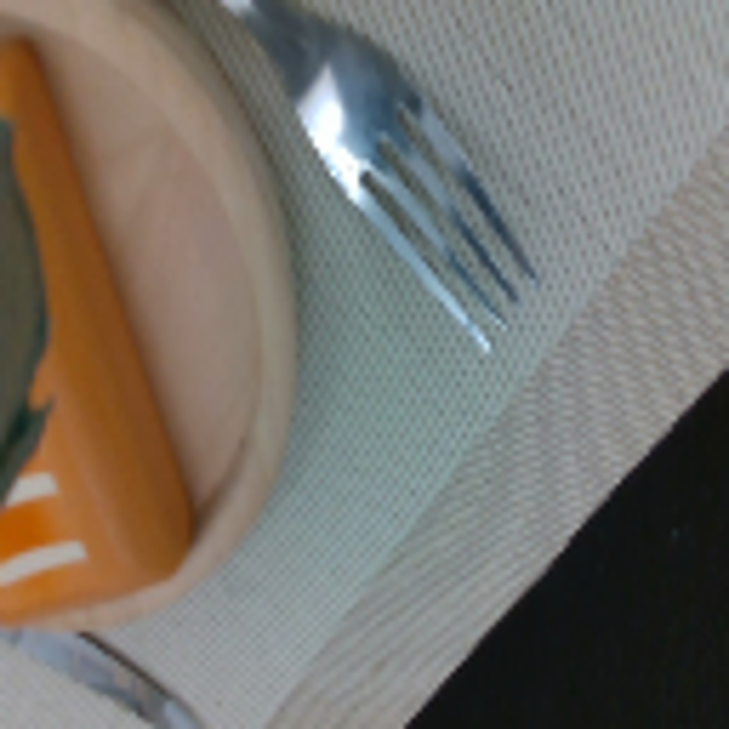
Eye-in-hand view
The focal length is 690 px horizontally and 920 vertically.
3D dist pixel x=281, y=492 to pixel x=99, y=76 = 9.2 centimetres.
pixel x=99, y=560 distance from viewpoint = 16.6 centimetres.
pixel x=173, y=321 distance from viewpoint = 16.9 centimetres.
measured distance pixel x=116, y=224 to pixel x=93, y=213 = 0.5 centimetres.
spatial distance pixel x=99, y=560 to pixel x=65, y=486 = 1.7 centimetres.
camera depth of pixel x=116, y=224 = 16.0 centimetres.
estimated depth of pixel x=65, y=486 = 15.9 centimetres.
